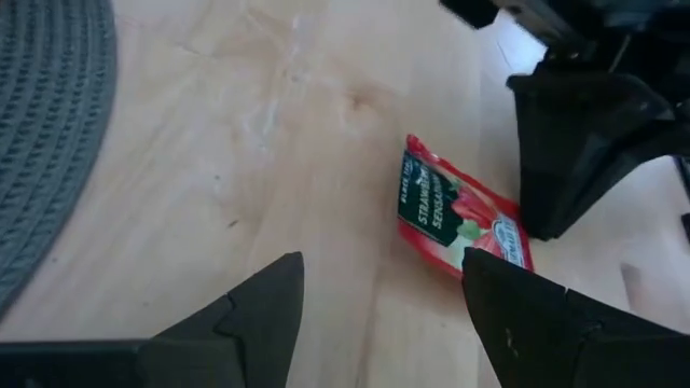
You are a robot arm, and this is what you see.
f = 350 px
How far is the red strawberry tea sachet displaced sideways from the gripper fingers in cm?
Right 3.5 centimeters.
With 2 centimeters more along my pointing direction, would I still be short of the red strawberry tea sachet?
Yes.
